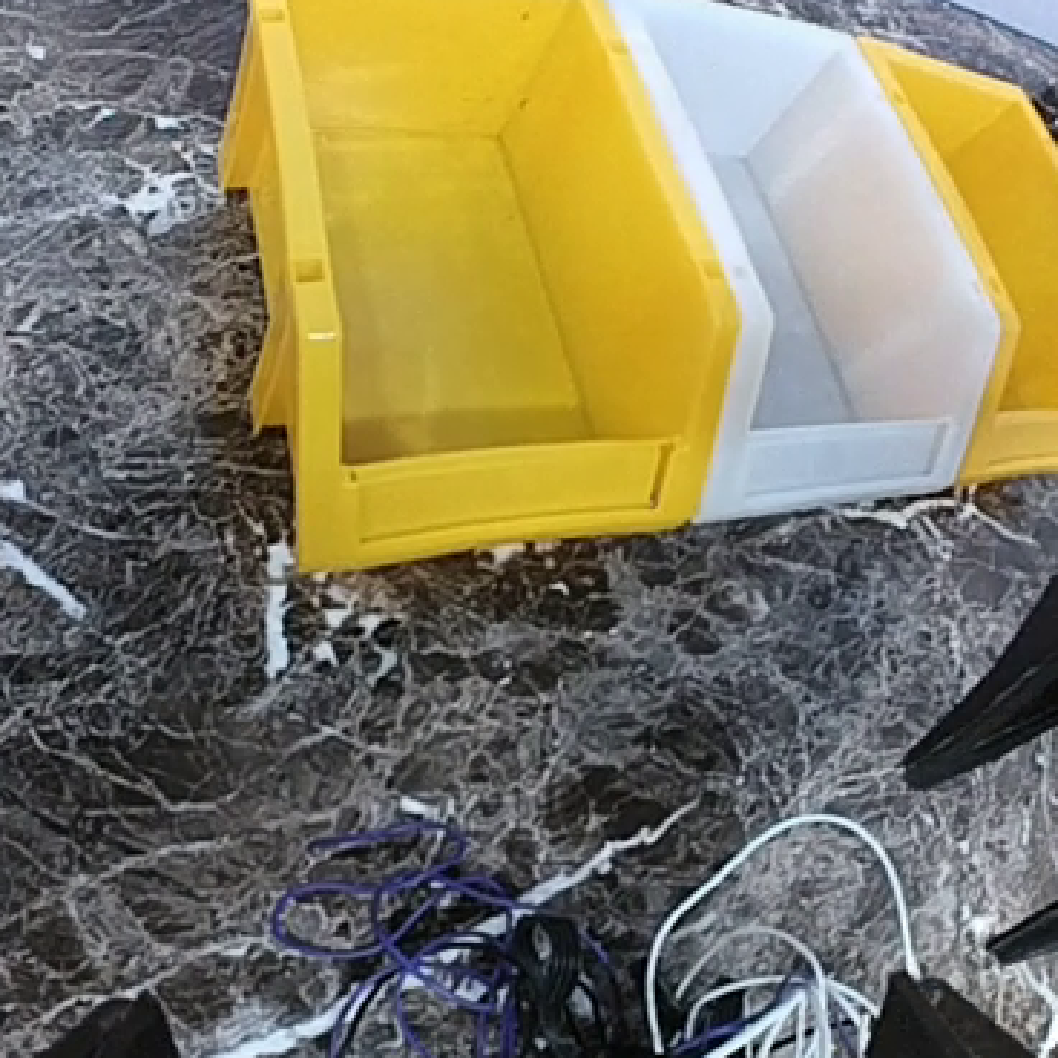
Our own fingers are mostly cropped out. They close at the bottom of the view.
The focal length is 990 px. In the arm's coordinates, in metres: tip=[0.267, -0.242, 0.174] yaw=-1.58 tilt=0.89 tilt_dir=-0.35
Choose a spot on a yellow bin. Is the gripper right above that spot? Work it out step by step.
Yellow bin: at (507, 323)
Where the gripper would land: (280, 976)
Error right in the picture ~ 0.061 m
Error up in the picture ~ 0.206 m
Picture right, in the arm's axes = (cos(yaw), sin(yaw)) = (cos(-1.58), sin(-1.58)) = (-0.009, -1.000)
Picture up, in the arm's axes = (-sin(yaw), cos(yaw)) = (1.000, -0.009)
Move = error right * picture right + error up * picture up = 0.061 * (-0.009, -1.000) + 0.206 * (1.000, -0.009) = (0.205, -0.063) m
New position = tip + move = (0.267, -0.242) + (0.205, -0.063) = (0.472, -0.305) m
Length of the move = sqrt(0.205**2 + (-0.063)**2) = 0.214 m
Lined up (within 0.02 m)? 0.214 >= 0.02, so no
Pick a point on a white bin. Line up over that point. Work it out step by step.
White bin: at (869, 326)
Where the gripper would land: (280, 976)
Error right in the picture ~ 0.201 m
Error up in the picture ~ 0.225 m
Picture right, in the arm's axes = (cos(yaw), sin(yaw)) = (cos(-1.58), sin(-1.58)) = (-0.009, -1.000)
Picture up, in the arm's axes = (-sin(yaw), cos(yaw)) = (1.000, -0.009)
Move = error right * picture right + error up * picture up = 0.201 * (-0.009, -1.000) + 0.225 * (1.000, -0.009) = (0.223, -0.203) m
New position = tip + move = (0.267, -0.242) + (0.223, -0.203) = (0.490, -0.445) m
Length of the move = sqrt(0.223**2 + (-0.203)**2) = 0.302 m
Lined up to begin with (within 0.02 m)? 0.302 >= 0.02, so no
